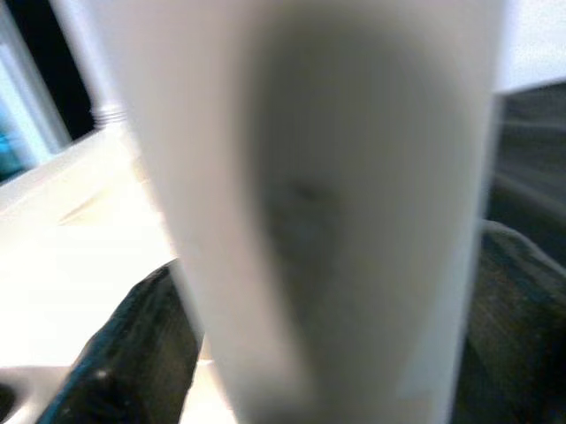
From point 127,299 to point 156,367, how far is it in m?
0.014

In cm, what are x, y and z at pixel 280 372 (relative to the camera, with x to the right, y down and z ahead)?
(0.0, 2.9, 6.4)

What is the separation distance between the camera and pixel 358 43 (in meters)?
0.065

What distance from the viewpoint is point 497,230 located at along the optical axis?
7.3 cm

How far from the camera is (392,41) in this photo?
69 millimetres

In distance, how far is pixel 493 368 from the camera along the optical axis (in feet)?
0.234

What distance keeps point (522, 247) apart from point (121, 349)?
76 mm

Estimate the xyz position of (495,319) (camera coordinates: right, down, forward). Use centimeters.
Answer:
(4.2, 2.2, 7.0)

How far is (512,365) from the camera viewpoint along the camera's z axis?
65mm

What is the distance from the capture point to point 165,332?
0.223 ft

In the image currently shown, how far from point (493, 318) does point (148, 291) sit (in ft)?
0.222

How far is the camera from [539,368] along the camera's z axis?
6.0cm

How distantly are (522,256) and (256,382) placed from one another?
0.054m

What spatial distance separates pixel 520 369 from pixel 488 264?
19 millimetres

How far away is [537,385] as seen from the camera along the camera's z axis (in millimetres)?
61

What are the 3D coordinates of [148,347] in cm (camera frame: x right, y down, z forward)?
(-2.4, 2.5, 6.4)

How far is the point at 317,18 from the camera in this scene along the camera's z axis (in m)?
0.082
